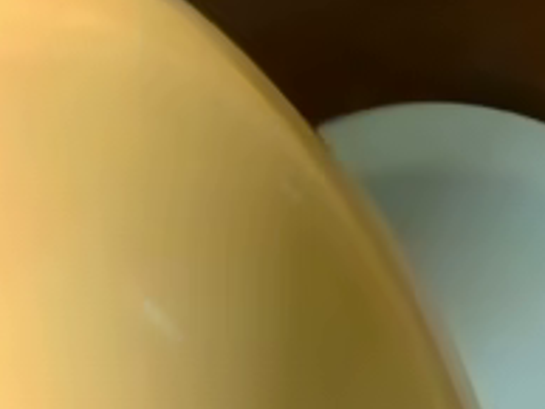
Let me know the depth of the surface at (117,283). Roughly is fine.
The depth is 0.15 m.

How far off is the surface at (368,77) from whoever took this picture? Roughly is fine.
It's about 0.31 m away.

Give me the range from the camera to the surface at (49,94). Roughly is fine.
Approximately 0.15 m.

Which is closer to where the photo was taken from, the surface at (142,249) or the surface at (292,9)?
The nearer one is the surface at (142,249).

